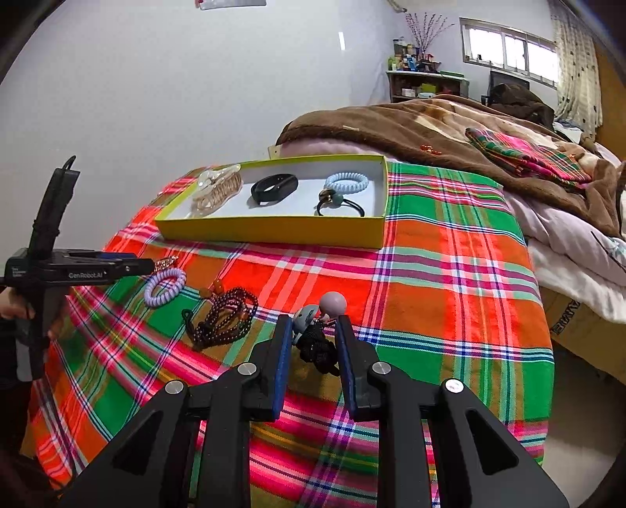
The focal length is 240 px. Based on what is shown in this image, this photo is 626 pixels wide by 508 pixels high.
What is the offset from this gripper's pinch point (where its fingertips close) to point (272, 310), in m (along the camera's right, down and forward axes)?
(-0.030, -0.001, 0.049)

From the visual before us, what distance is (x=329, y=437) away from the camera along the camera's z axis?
10.7cm

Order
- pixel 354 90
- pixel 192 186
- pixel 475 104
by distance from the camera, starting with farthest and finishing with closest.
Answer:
pixel 354 90 → pixel 475 104 → pixel 192 186

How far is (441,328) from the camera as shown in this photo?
0.458ft

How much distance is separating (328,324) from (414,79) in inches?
99.24

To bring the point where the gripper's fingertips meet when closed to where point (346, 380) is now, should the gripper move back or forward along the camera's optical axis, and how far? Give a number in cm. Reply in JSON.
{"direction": "back", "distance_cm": 4.9}

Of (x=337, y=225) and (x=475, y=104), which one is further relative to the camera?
(x=475, y=104)

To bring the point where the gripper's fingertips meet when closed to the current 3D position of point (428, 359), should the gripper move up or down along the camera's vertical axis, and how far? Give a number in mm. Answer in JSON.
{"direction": "down", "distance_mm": 23}

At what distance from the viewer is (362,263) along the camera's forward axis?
19.8 cm

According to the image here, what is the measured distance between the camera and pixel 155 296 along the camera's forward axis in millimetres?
209

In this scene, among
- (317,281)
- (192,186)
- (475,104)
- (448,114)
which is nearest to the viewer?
(317,281)

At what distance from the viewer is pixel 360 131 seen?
461 millimetres

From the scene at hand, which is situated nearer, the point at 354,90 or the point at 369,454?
the point at 369,454

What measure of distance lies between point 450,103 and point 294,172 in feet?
3.24

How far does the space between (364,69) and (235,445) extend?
85.31 inches

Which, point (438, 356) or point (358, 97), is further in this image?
point (358, 97)

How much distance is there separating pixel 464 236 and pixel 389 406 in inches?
7.89

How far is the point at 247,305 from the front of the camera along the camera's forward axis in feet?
0.60

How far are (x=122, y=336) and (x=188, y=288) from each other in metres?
0.09

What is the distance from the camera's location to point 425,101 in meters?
0.80

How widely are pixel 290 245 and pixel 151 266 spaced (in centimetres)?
15.9

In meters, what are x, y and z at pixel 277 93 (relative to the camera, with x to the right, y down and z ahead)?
(-0.184, -0.924, 1.069)

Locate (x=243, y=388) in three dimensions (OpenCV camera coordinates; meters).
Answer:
(-0.023, 0.042, 0.070)

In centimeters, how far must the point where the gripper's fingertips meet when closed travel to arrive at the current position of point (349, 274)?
7.4

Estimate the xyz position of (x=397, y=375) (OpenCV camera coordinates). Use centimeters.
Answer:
(3.0, 3.9, 7.3)

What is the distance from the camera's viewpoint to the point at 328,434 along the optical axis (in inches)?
4.27

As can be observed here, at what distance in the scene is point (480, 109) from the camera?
1.04 meters
